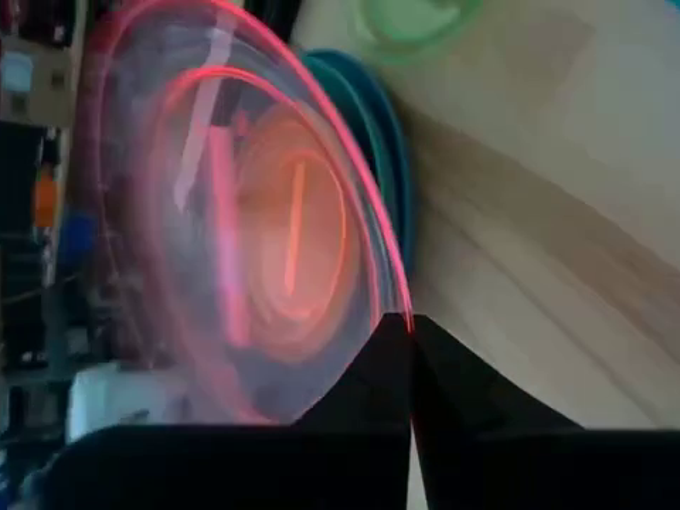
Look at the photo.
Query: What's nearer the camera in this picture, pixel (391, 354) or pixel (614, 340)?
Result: Closer: pixel (391, 354)
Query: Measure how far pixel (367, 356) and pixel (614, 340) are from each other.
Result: approx 0.149 m
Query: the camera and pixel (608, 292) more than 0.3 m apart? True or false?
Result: false
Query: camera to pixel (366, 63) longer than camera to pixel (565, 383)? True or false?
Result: true
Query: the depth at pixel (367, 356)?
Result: 0.081 m from the camera.
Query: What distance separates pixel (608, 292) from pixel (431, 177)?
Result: They're about 0.117 m apart.
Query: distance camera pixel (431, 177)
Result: Somewhere near 0.264 m.
